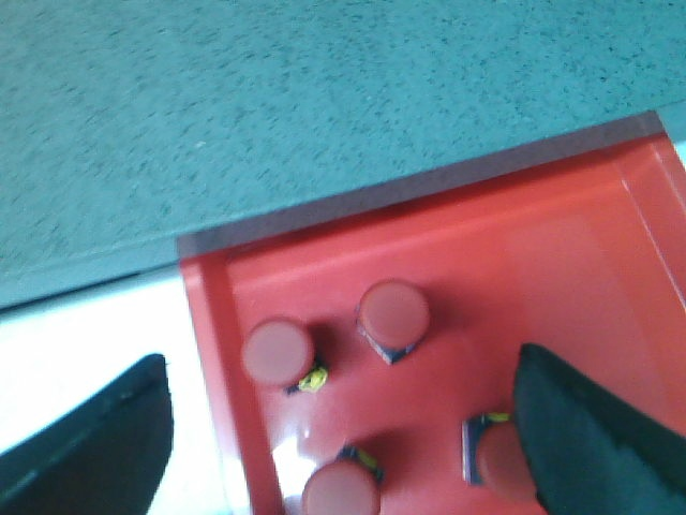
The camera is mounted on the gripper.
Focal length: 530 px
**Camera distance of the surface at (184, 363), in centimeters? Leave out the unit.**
35.3

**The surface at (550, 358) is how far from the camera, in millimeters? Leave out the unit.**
105

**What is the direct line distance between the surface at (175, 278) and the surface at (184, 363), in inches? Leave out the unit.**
2.3

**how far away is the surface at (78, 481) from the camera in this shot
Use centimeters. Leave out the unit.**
7.6

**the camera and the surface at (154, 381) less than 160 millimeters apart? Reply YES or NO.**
YES

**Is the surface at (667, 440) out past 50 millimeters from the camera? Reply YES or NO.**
YES

